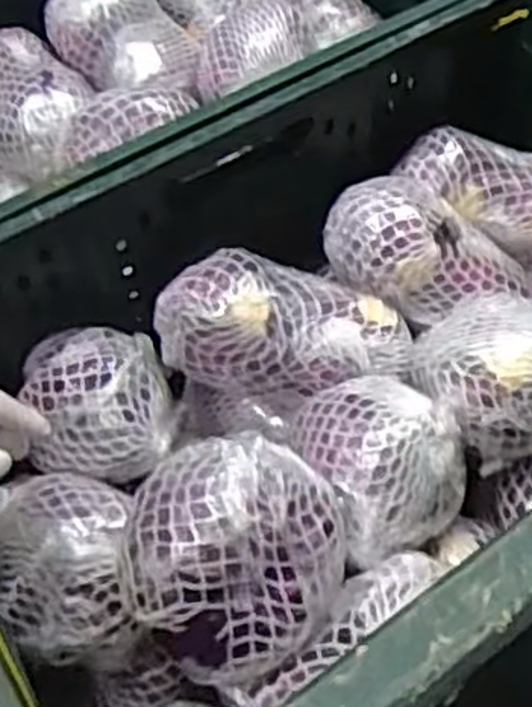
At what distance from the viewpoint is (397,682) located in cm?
16.6

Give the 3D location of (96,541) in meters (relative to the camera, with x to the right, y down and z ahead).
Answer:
(-0.102, 0.111, 0.596)

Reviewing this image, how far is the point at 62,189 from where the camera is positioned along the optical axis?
2.032ft

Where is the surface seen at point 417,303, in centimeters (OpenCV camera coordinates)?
(11.5, -3.9, 70.9)

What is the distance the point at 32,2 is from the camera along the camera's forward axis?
3.023 ft

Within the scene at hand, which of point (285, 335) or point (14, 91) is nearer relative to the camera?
point (285, 335)

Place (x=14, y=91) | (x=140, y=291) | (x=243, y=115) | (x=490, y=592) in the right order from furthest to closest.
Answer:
1. (x=14, y=91)
2. (x=140, y=291)
3. (x=243, y=115)
4. (x=490, y=592)

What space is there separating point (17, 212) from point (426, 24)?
335 millimetres

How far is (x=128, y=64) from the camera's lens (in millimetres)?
873

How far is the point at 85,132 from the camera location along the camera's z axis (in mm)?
780

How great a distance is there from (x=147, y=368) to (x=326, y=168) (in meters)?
0.214

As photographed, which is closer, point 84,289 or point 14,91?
point 84,289

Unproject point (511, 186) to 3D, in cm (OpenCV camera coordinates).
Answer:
(19.9, -13.5, 74.2)

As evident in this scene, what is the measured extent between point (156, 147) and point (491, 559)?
0.499 metres

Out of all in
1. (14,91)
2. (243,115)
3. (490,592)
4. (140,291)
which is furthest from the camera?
(14,91)

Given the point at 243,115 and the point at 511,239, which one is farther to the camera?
the point at 511,239

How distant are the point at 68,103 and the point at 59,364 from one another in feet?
1.019

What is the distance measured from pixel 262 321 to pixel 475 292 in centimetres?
17.3

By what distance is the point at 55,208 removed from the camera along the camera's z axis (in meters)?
0.612

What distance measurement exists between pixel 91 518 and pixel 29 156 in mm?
399

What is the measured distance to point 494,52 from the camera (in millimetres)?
769

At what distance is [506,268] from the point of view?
0.737 metres

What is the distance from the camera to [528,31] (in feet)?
2.418
